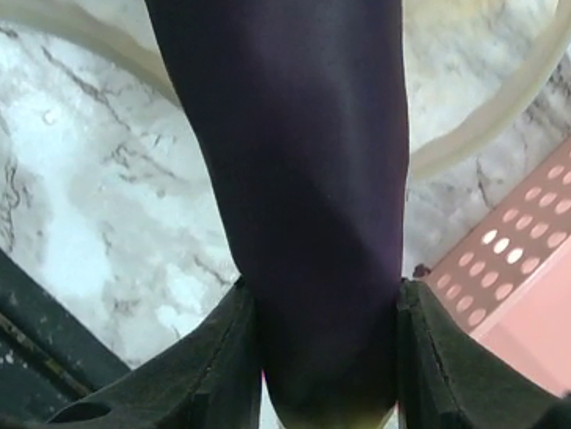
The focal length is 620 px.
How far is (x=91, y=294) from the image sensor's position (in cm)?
30.2

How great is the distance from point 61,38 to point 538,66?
8.61 inches

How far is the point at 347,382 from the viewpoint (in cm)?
13.0

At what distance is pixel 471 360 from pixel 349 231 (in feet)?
0.118

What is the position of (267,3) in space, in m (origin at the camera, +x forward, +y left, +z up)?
(0.096, 0.003, 0.033)

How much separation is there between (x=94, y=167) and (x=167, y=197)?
3.4cm

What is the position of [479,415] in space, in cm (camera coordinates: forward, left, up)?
(6.6, -2.1, -2.2)

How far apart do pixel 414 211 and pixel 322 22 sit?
0.213m

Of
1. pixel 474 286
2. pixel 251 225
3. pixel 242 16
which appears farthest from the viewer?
pixel 474 286

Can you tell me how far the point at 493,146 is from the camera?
0.297m

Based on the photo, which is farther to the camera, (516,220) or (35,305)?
(35,305)

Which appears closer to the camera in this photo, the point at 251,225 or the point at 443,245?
the point at 251,225

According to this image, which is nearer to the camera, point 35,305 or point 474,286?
point 474,286

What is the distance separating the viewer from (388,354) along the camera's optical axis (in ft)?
0.429

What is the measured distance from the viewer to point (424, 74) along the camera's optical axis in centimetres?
28.7

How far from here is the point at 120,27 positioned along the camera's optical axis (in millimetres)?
274

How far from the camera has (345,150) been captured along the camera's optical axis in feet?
0.356

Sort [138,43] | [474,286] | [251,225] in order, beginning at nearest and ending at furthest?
[251,225]
[474,286]
[138,43]

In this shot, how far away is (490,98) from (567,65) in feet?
0.141

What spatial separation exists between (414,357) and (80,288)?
0.229 m

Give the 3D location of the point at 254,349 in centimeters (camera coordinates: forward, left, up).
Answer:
(11.6, 0.5, -2.5)

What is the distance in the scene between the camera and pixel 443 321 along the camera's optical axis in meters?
0.108

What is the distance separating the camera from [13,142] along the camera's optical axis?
0.930 feet
